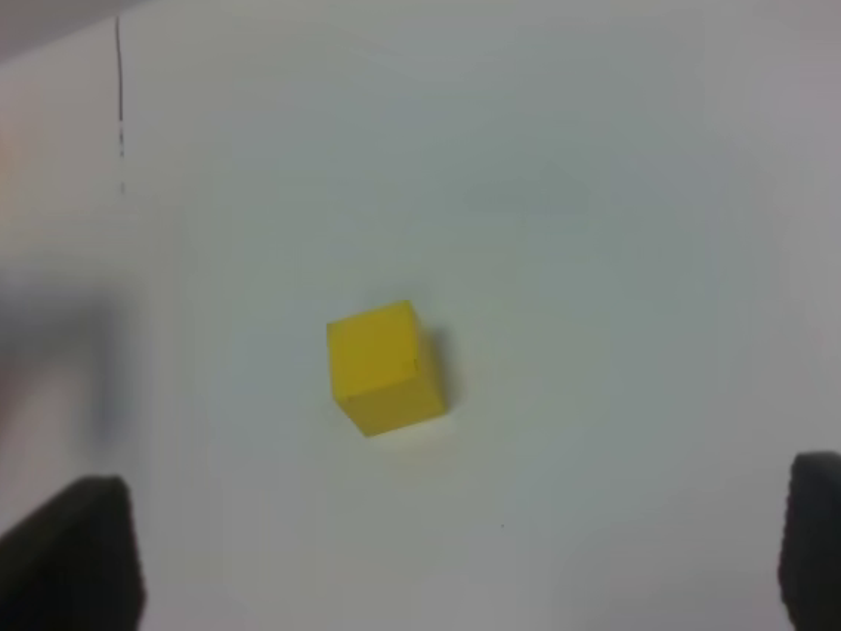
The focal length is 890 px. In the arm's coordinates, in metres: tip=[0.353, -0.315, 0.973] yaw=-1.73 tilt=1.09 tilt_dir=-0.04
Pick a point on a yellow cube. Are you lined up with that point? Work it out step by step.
Yellow cube: at (383, 367)
Where the gripper would land, going straight down: below the picture
Gap right in the picture ≈ -0.068 m
Gap up in the picture ≈ 0.163 m
Picture right, in the arm's axes = (cos(yaw), sin(yaw)) = (cos(-1.73), sin(-1.73)) = (-0.159, -0.987)
Picture up, in the arm's axes = (-sin(yaw), cos(yaw)) = (0.987, -0.159)
Move = gap right · picture right + gap up · picture up = -0.068 · (-0.159, -0.987) + 0.163 · (0.987, -0.159) = (0.172, 0.041) m
Goal = tip + move = (0.353, -0.315) + (0.172, 0.041) = (0.525, -0.274) m
Distance to move = √(0.172² + 0.041²) = 0.177 m
Lined up (within 0.02 m)? 0.177 ≥ 0.02, so no
